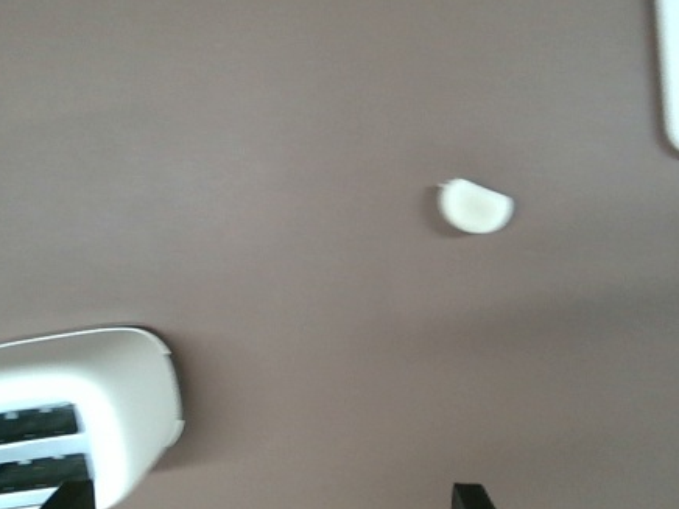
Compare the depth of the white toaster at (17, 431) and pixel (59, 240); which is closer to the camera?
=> white toaster at (17, 431)
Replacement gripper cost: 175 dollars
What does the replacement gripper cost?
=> The replacement gripper costs 175 dollars.
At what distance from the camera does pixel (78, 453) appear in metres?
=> 0.474
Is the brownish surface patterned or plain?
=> Plain, with no clear pattern
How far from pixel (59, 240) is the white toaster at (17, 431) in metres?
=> 0.202
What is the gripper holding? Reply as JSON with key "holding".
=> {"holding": null}
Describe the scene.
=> A plain brownish-grey surface fills most of the view, with a small white rounded piece that has one straighter edge lying on it. At the lower left is part of a white appliance with dark slots, like a toaster. Part of another white object shows at the upper right, and dark gripper tips show at the bottom edge.
